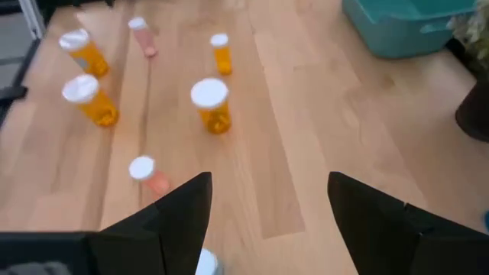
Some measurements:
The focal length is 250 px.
Input: Could you tell me how far to the left or right the pink bottle at pixel (143,172) is from the fingers?
Output: left: 117 mm
Input: Move the end effector until it points at the small bottle at pixel (138,25) — how far in each direction, sideways and vertical?
Output: left: 185 mm, up: 87 mm
Input: Estimate depth: the blue bin at pixel (399,25).
Output: 338 mm
Input: Along the viewing direction, how far away is the pink bottle at pixel (143,172)?
Output: 254 mm
Input: From the jaws, how far left or right is the blue bin at pixel (399,25)?
Output: right: 201 mm
Input: In the eye-in-hand camera, how far vertically is the blue bin at pixel (399,25) from the gripper's approach line?
Output: up: 83 mm
